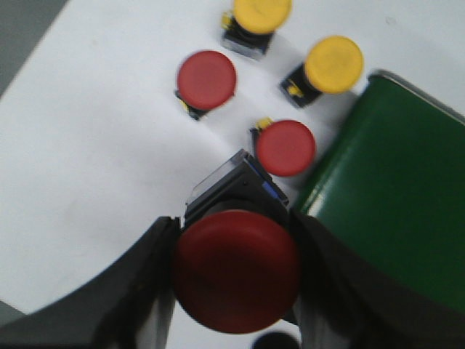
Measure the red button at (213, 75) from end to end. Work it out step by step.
Physical size ≈ 3.8 cm
Endpoints: (179, 93), (233, 66)
Size in the image = √((233 − 179)² + (93 − 66)²) = 60 px
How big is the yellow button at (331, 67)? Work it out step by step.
Physical size ≈ 3.8 cm
Endpoints: (313, 86), (355, 44)
Size in the image = √((355 − 313)² + (86 − 44)²) = 59 px
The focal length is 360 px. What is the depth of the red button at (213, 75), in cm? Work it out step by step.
Depth = focal length × physical size ÷ size in the image = 360 × 3.8 ÷ 60 = 22.8 cm
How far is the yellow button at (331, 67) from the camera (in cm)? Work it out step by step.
Depth = focal length × physical size ÷ size in the image = 360 × 3.8 ÷ 59 = 23.2 cm
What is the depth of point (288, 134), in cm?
22.6
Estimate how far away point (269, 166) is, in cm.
22.6
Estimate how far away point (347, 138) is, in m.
0.237
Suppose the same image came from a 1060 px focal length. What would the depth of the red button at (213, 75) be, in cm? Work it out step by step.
Depth = focal length × physical size ÷ size in the image = 1060 × 3.8 ÷ 60 = 67.1 cm
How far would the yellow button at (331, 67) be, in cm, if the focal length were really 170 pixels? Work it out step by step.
Depth = focal length × physical size ÷ size in the image = 170 × 3.8 ÷ 59 = 10.9 cm
